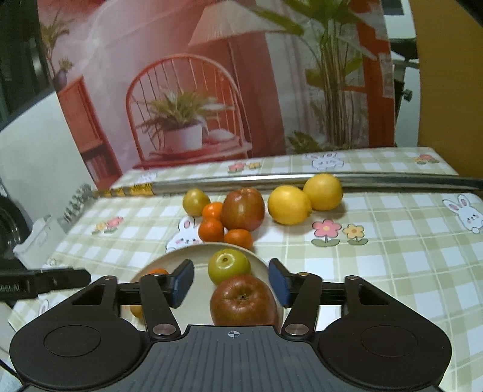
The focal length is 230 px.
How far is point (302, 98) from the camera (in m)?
0.604
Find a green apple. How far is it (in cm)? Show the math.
Pixel: (228, 265)
Edges: (207, 272), (246, 257)
Span in the image = sqrt((246 - 207)**2 + (272 - 257)**2) = 42 px
True span ~ 4.6 cm
Distance from the camera = focal length * true span / span in the image = 230 * 4.6 / 42 = 25.2 cm
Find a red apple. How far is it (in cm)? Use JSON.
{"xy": [243, 300], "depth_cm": 18.4}
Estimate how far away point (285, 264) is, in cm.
27.2
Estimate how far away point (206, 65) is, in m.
0.579
